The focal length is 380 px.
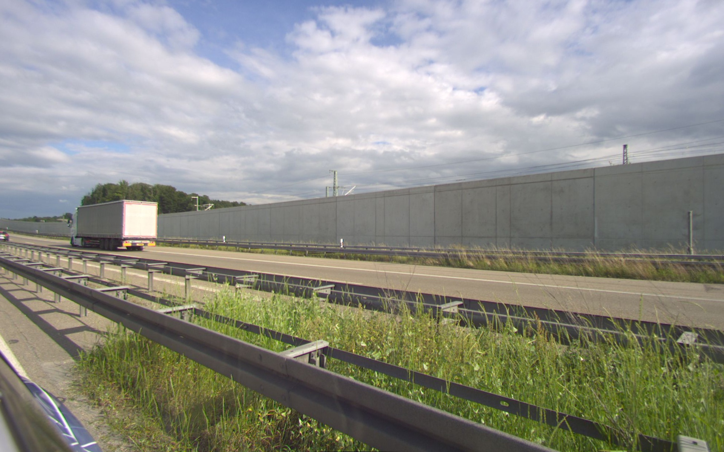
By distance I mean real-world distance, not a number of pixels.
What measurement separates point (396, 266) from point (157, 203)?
67.0ft

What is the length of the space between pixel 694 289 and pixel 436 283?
752 centimetres

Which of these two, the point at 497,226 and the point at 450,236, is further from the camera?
the point at 450,236

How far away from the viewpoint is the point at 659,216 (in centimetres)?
1893

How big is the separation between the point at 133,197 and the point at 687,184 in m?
34.5

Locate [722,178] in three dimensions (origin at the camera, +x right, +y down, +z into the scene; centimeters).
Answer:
(1697, -208, 1745)

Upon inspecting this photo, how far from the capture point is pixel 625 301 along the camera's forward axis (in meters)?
8.59

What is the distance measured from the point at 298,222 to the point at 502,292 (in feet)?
95.1

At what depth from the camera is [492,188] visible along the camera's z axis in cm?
2457

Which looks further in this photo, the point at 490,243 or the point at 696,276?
the point at 490,243

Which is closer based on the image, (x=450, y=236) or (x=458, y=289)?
(x=458, y=289)

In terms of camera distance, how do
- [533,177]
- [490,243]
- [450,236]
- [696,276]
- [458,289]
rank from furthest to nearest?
[450,236]
[490,243]
[533,177]
[696,276]
[458,289]

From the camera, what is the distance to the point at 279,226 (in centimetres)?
3935

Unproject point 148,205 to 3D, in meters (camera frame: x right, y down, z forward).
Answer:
(-16.03, -1.47, 28.93)

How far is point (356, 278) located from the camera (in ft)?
43.4

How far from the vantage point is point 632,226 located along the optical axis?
64.4 ft

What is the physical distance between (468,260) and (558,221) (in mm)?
6861

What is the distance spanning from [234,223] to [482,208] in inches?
1186

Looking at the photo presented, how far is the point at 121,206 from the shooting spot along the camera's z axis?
30080 mm

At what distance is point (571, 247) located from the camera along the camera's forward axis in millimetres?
21495

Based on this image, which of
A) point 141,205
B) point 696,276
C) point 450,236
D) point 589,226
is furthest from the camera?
point 141,205

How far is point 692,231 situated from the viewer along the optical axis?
1811cm

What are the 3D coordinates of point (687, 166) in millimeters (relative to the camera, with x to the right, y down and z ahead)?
(16076, -2755, 18283)
